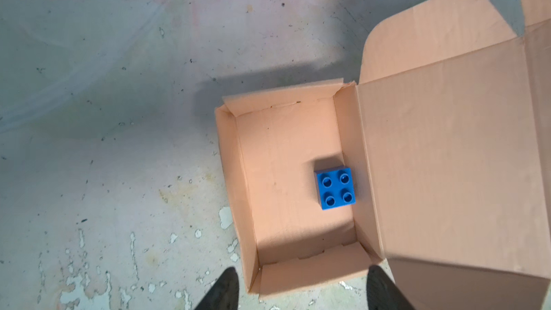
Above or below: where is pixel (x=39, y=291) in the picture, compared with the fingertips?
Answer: below
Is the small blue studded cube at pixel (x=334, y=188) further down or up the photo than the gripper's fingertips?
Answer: up
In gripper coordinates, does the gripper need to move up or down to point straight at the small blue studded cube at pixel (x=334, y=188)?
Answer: down
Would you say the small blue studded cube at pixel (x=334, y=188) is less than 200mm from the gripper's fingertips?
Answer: yep
